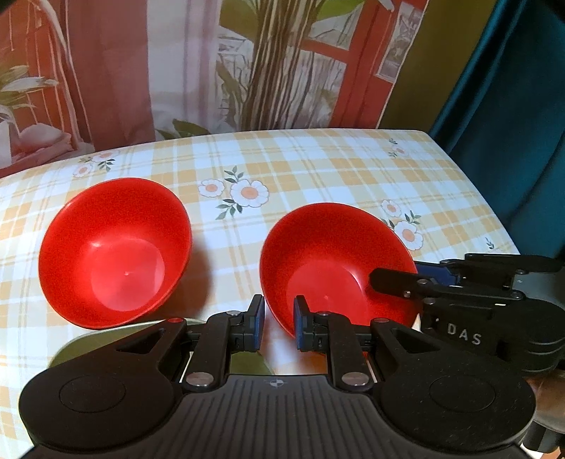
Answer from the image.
When you look at this photo, can you tell me which of the two, the point at (244, 113) or the point at (431, 253), is positioned farther away from the camera that took it? Format: JSON
=> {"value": "point at (244, 113)"}
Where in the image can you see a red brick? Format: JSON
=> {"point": null}
How far does the point at (375, 181) lie from the point of view of this shot? (in meters) Format: JSON
=> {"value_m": 0.287}
